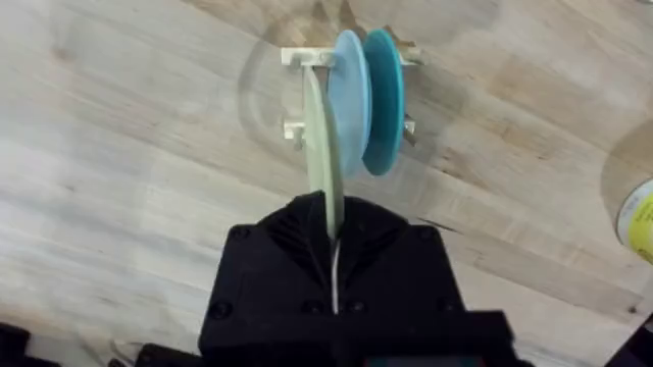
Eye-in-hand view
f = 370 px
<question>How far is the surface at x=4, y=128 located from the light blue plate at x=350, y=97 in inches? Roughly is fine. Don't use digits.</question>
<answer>Thirteen inches</answer>
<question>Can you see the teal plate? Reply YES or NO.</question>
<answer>YES</answer>
